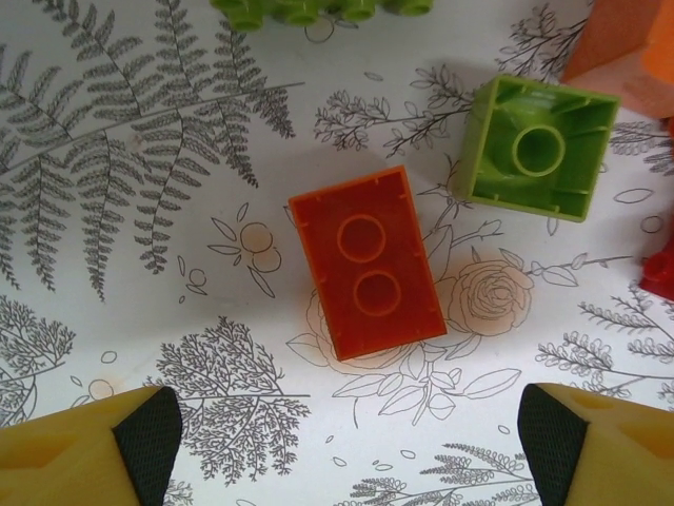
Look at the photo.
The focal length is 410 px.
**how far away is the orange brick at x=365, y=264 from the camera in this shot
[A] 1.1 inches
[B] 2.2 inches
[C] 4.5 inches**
[C]

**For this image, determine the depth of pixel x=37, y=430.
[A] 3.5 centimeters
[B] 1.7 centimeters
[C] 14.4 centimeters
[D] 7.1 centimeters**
[D]

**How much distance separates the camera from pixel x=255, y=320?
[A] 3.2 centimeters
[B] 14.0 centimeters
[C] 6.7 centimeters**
[B]

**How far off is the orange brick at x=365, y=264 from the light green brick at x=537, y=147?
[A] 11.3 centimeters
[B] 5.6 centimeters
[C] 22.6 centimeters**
[B]

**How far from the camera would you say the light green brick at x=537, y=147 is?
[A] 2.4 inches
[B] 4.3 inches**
[B]

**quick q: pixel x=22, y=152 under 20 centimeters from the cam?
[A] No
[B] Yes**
[B]

